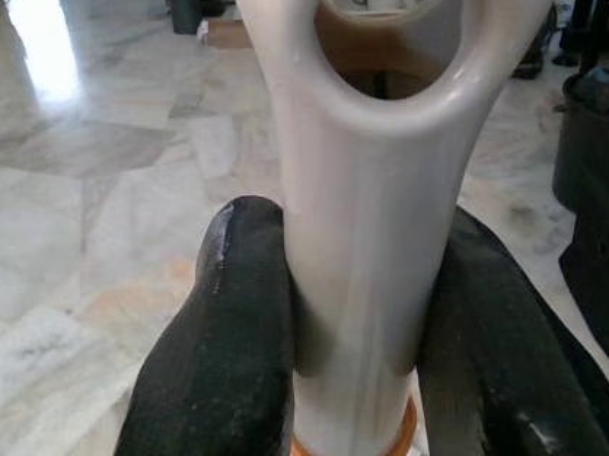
**Question:** Identify whichever of the cream broom handle at pixel 359,200 and pixel 608,190 lies farther from the camera. Format: JSON
**Answer:** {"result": "pixel 608,190"}

**Question:** Now find how far the cream broom handle at pixel 359,200 is from pixel 108,360. Use inches. Round it. Format: JSON
**Answer:** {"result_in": 44}

**Question:** How do pixel 79,273 and pixel 281,290 compare, which is closer to the camera? Format: JSON
**Answer:** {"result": "pixel 281,290"}

**Question:** In this picture, how far from the camera is pixel 108,360, in inches? Round it. Format: JSON
**Answer:** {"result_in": 44}

**Question:** Guess how far pixel 334,283 is from the lens. Use inches. Round it. Format: JSON
**Answer:** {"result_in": 3}

**Question:** Can you tell me whether pixel 24,367 or pixel 461,61 is closer to the camera? Format: JSON
**Answer:** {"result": "pixel 461,61"}

